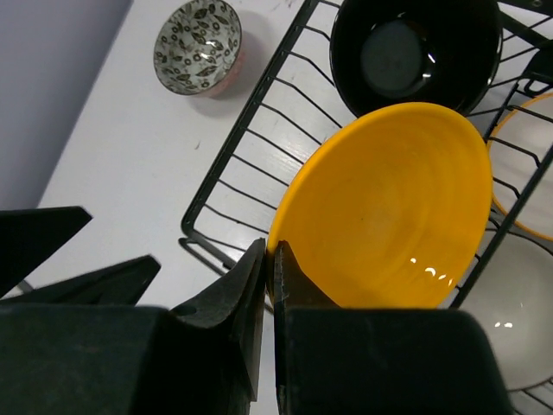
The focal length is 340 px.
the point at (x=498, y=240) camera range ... 20.4 cm
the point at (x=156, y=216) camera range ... 45.0 cm
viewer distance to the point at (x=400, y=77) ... 26.8 cm
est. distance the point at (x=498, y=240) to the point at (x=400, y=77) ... 14.4 cm
